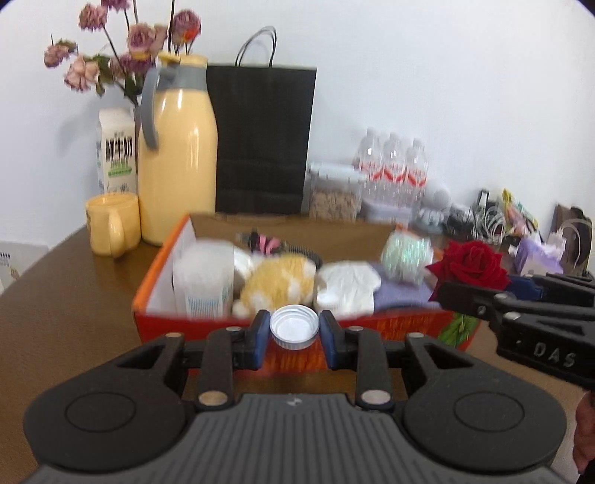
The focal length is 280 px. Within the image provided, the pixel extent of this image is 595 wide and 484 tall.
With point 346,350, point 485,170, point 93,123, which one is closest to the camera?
point 346,350

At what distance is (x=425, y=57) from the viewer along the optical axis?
0.54 metres

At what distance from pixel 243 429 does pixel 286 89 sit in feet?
1.78

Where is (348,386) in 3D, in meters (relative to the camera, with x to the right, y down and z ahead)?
(0.045, 0.117, 0.213)

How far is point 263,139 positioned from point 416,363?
50.9 cm

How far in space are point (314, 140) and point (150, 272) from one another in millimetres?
523

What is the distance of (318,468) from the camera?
39mm

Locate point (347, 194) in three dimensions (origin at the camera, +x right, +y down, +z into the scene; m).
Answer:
(0.104, -0.109, 0.544)

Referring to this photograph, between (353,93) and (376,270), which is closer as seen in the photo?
(376,270)

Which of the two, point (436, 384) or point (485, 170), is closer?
point (436, 384)

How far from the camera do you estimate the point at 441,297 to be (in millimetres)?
159

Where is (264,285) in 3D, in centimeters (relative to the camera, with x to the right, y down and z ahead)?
(-2.8, 3.2, 24.6)

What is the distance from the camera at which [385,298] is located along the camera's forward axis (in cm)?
28.0

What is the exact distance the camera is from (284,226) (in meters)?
0.40

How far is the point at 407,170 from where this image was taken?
62.1 centimetres

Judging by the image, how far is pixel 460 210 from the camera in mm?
660

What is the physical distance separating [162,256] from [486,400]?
259 mm

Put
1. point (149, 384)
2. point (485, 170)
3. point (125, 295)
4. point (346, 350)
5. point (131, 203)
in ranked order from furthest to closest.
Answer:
point (485, 170) → point (131, 203) → point (125, 295) → point (346, 350) → point (149, 384)

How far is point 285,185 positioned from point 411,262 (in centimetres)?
33.0

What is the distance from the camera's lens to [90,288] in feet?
0.94

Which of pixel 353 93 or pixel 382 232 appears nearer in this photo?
pixel 382 232

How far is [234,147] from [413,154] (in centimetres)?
43.0

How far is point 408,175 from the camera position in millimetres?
622
